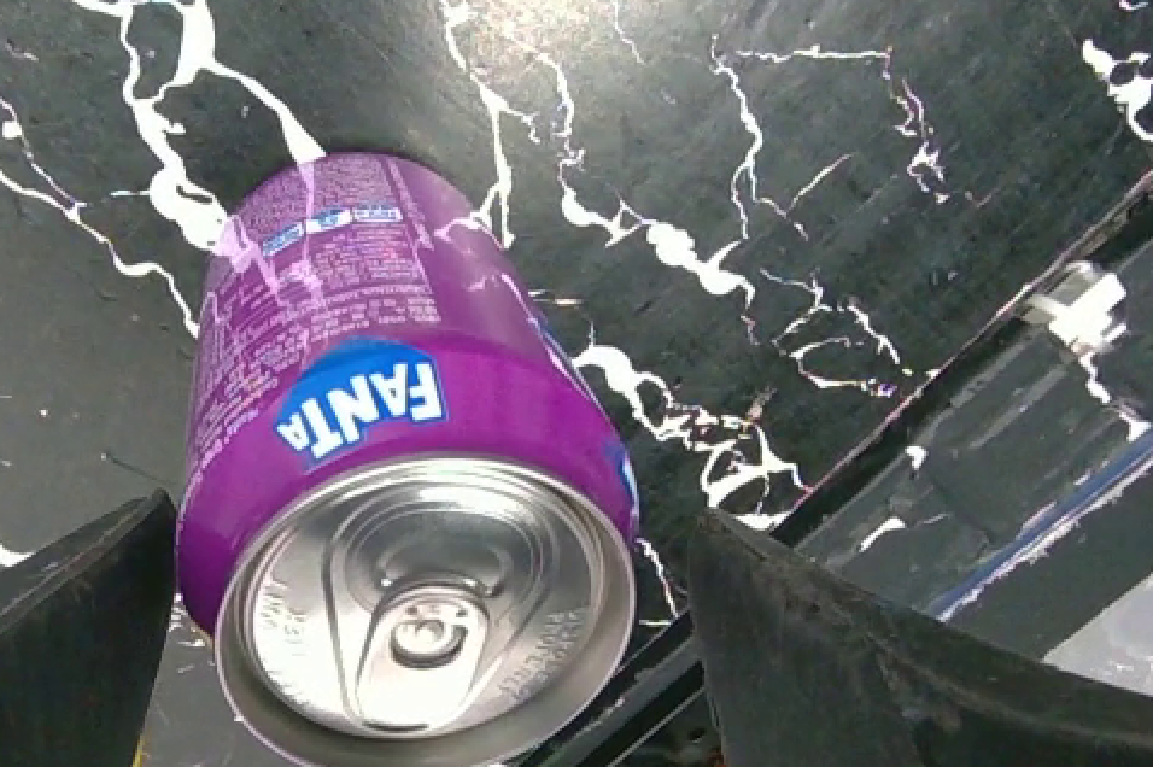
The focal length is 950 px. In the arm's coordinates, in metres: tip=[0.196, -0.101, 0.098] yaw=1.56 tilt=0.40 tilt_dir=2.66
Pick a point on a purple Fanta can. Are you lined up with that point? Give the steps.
Purple Fanta can: at (411, 505)
Spot straight below the gripper: (426, 524)
Gap right in the picture ≈ -0.006 m
Gap up in the picture ≈ 0.026 m
Picture right, in the arm's axes = (cos(yaw), sin(yaw)) = (cos(1.56), sin(1.56)) = (0.011, 1.000)
Picture up, in the arm's axes = (-sin(yaw), cos(yaw)) = (-1.000, 0.011)
Move = gap right * picture right + gap up * picture up = -0.006 * (0.011, 1.000) + 0.026 * (-1.000, 0.011) = (-0.026, -0.006) m
New position = tip + move = (0.196, -0.101) + (-0.026, -0.006) = (0.170, -0.107) m
Distance to move = sqrt((-0.026)^2 + (-0.006)^2) = 0.027 m
Lined up (within 0.02 m)? 0.027 >= 0.02, so no
